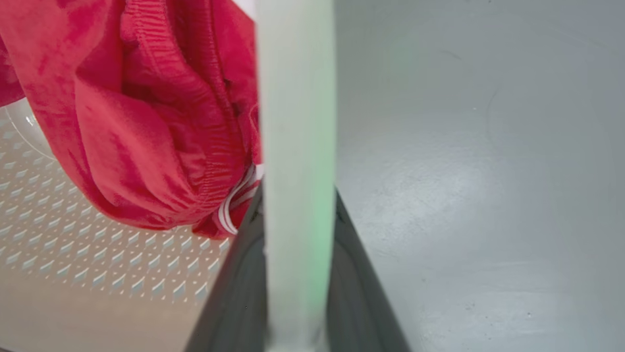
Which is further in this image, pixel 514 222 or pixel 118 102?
pixel 514 222

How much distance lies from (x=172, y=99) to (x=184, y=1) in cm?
5.4

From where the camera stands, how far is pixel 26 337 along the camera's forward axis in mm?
154

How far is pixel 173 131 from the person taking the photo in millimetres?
160

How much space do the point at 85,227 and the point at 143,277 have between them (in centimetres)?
6.6

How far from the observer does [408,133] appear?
21.5 centimetres

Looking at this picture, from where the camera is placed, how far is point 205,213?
0.200 meters

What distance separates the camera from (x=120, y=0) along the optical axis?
0.544 ft

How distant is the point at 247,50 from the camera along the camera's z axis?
0.178 metres

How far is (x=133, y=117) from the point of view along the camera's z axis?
15.0cm

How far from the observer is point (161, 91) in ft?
0.560

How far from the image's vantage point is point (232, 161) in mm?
187

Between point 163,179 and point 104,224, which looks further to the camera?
point 104,224

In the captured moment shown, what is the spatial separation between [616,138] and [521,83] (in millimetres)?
68

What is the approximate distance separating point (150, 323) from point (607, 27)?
28.8 centimetres

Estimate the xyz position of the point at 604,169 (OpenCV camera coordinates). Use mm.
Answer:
(180, -4, 206)

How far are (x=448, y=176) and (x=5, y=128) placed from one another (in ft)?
1.133

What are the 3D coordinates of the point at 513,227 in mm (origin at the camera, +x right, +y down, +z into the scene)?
(138, 35, 234)

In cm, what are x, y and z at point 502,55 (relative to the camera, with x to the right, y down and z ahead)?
(10.7, -6.8, 18.5)

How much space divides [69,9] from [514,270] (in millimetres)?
338
